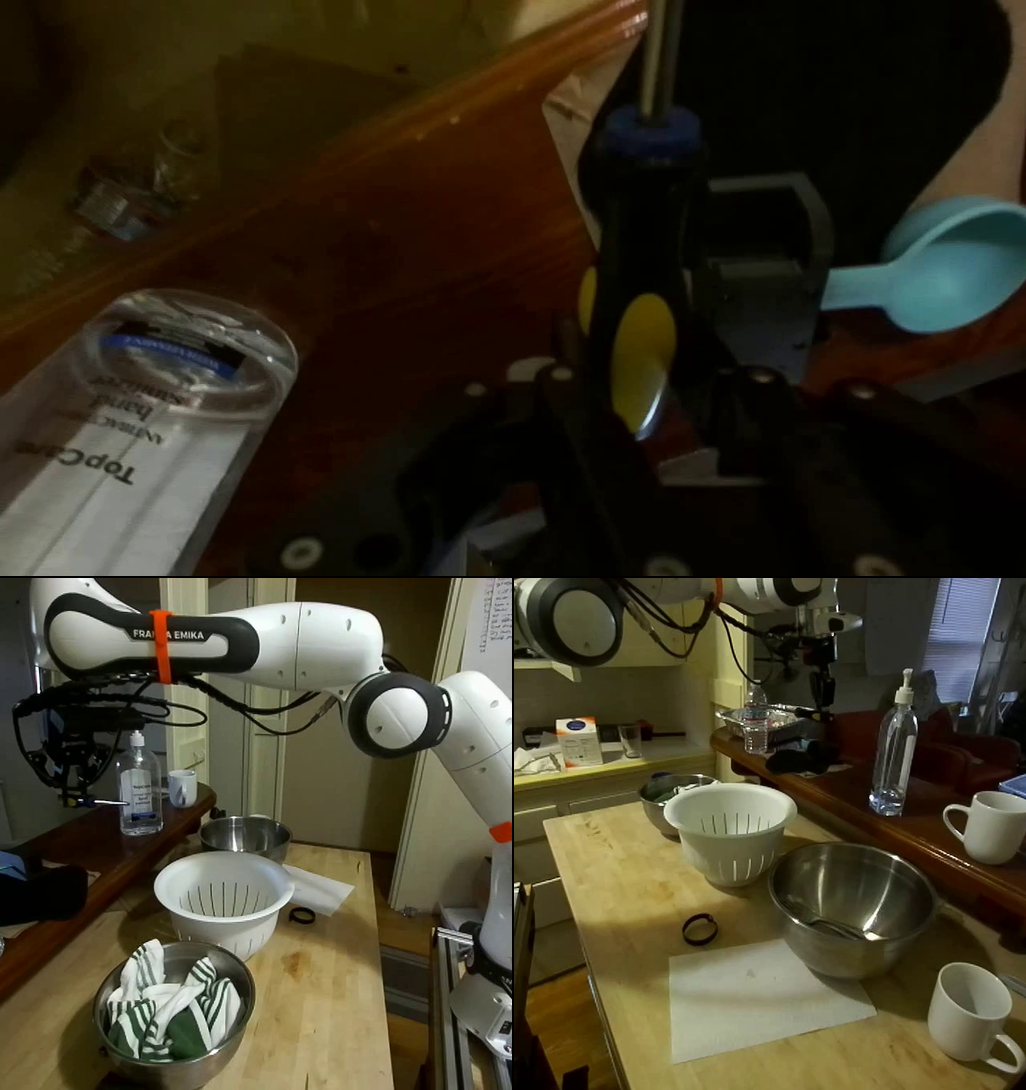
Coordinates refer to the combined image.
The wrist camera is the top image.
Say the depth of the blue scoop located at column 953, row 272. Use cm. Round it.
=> 34 cm
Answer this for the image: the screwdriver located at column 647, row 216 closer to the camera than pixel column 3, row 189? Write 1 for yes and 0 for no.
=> 1
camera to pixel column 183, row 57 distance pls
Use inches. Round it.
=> 16 in
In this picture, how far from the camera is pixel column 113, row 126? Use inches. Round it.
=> 16 in
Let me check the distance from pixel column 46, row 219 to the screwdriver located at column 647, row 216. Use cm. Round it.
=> 49 cm
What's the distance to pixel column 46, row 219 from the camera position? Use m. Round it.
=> 0.44 m
